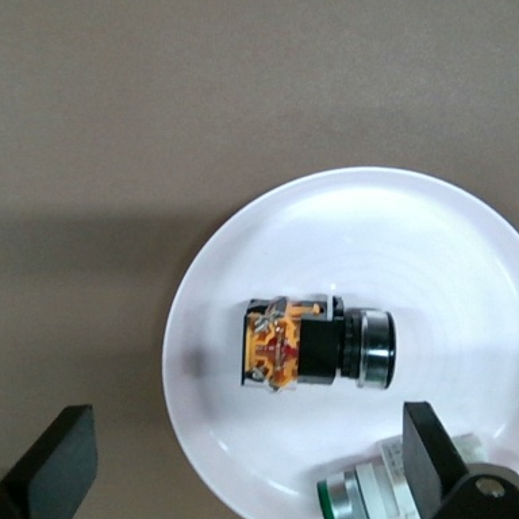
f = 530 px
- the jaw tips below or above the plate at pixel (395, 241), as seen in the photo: below
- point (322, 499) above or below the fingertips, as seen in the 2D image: below
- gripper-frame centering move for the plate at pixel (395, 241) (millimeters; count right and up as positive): [65, 41]
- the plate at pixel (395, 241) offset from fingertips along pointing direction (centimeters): 9
